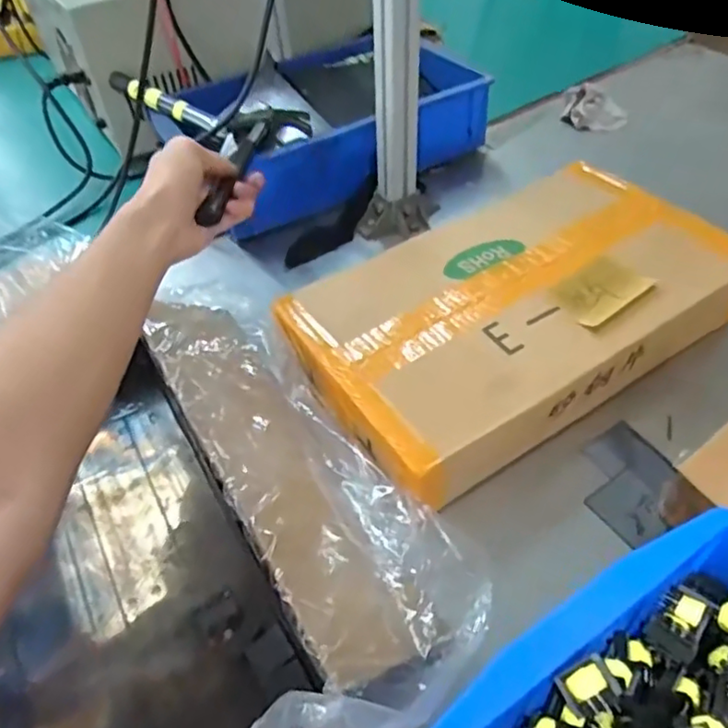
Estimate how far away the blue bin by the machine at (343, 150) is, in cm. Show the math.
Endpoints: (253, 164), (492, 80)
Actual span: about 31.1 cm
Span in pixels = sqrt((492 - 253)^2 + (164 - 80)^2) = 253 px
Focal length: about 610 px
Depth = focal length * actual span / span in pixels = 610 * 31.1 / 253 = 75.0 cm
